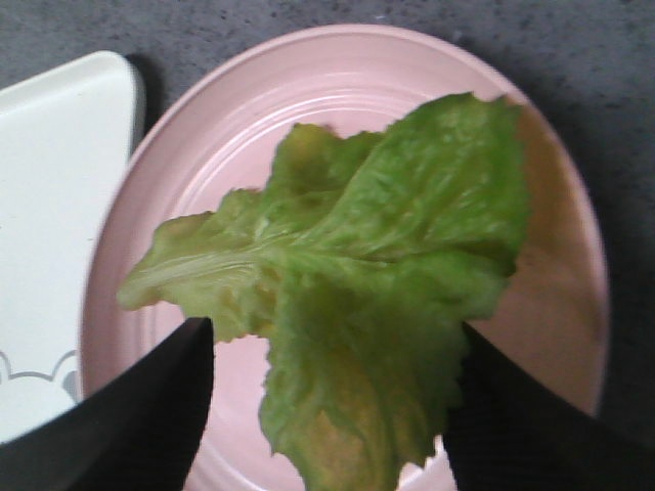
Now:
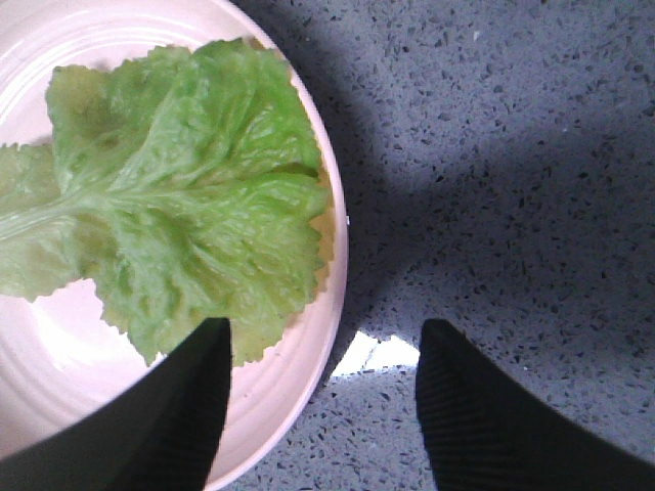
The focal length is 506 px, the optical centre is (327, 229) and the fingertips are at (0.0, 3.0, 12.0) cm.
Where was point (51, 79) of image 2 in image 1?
[288, 133]
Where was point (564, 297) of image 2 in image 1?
out of view
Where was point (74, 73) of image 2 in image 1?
[309, 131]
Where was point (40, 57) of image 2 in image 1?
[281, 110]
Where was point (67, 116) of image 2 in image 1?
[286, 168]
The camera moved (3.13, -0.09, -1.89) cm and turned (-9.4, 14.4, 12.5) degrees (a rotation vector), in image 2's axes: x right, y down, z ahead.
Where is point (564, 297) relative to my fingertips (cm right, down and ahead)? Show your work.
Same point in image 1: out of view, so can't triangulate
Depth ≈ 17.0 cm
Right of the camera = (x - centre x) * depth / focal length = (564 - 327) * 17.0 / 506 = 8.0 cm
Down from the camera = (y - centre y) * depth / focal length = (297 - 229) * 17.0 / 506 = 2.3 cm
From the fingertips = (right, down, depth) - fingertips = (8.0, 2.3, 17.0) - (0.0, 3.0, 12.0) = (8.0, -0.7, 5.0) cm
If I closed now, would that point be between the fingertips? no
